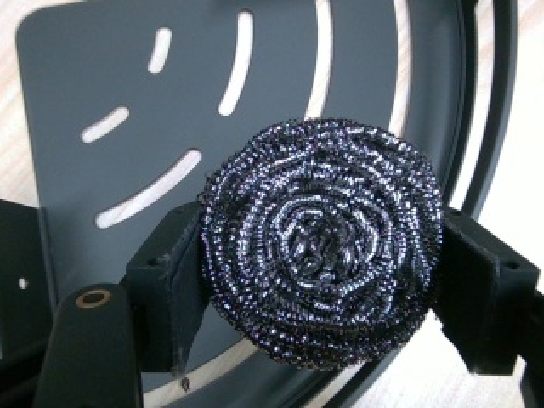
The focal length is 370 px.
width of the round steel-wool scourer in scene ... 54 mm
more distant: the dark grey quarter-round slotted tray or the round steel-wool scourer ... the dark grey quarter-round slotted tray
